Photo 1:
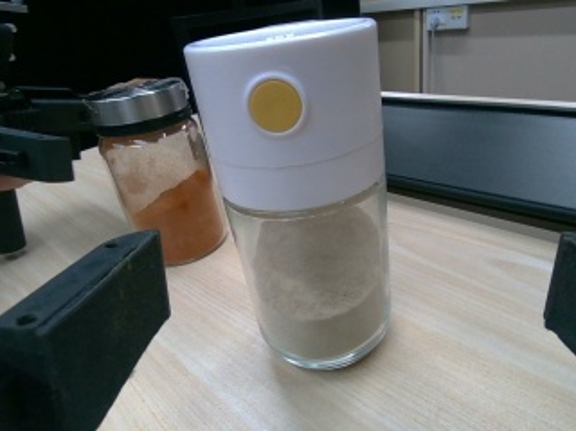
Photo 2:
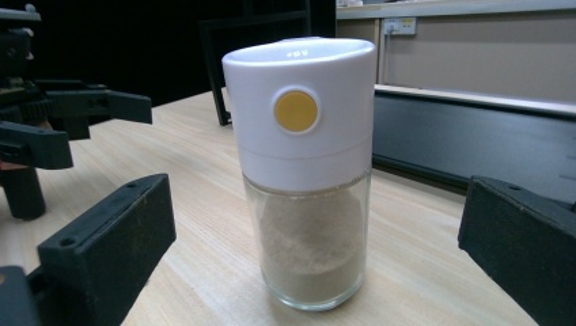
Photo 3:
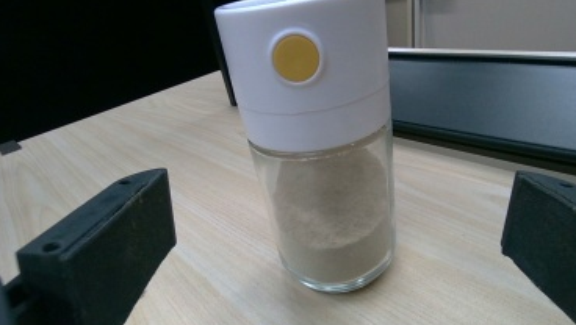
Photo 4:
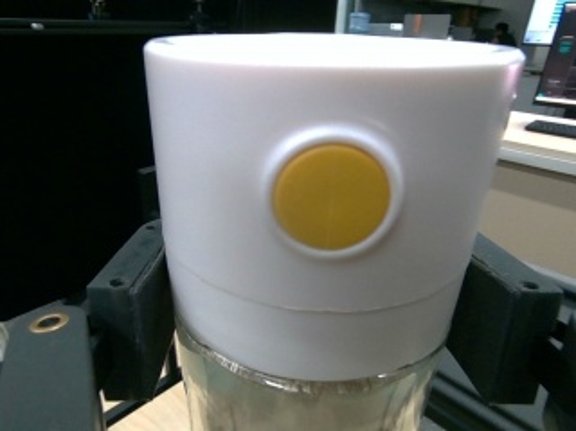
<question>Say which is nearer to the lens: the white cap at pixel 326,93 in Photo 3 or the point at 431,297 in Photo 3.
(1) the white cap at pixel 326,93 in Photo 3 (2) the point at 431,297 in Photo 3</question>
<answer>(1) the white cap at pixel 326,93 in Photo 3</answer>
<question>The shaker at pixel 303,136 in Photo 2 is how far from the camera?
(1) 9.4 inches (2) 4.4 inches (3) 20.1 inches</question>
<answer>(2) 4.4 inches</answer>
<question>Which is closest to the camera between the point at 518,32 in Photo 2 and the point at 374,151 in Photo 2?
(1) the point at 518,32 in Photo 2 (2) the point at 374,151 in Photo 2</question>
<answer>(2) the point at 374,151 in Photo 2</answer>
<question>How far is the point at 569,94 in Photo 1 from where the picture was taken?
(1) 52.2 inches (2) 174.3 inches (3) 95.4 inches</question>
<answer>(1) 52.2 inches</answer>
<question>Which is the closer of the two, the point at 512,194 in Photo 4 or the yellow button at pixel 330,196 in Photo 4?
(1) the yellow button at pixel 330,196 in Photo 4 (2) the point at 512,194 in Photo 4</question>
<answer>(1) the yellow button at pixel 330,196 in Photo 4</answer>
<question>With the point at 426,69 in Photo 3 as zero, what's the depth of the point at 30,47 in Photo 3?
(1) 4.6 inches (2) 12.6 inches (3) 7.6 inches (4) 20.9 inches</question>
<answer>(4) 20.9 inches</answer>
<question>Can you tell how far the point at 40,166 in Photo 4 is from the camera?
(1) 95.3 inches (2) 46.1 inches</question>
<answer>(2) 46.1 inches</answer>
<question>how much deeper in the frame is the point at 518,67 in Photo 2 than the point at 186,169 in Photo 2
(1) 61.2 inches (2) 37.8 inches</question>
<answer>(2) 37.8 inches</answer>
